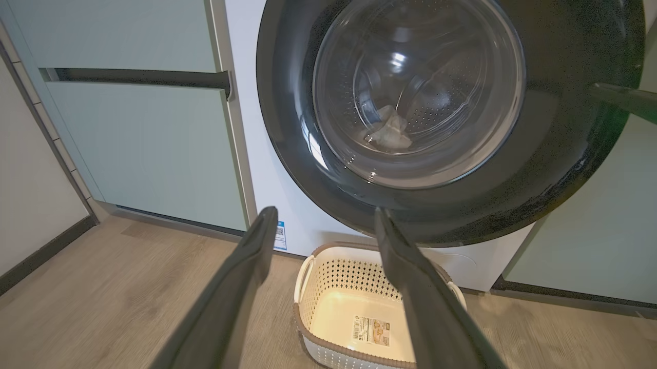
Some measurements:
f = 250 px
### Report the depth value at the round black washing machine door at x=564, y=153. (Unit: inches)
13.4 in.

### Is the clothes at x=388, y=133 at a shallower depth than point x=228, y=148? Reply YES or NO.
YES.

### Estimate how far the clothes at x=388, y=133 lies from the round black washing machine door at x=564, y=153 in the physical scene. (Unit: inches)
10.0 in.

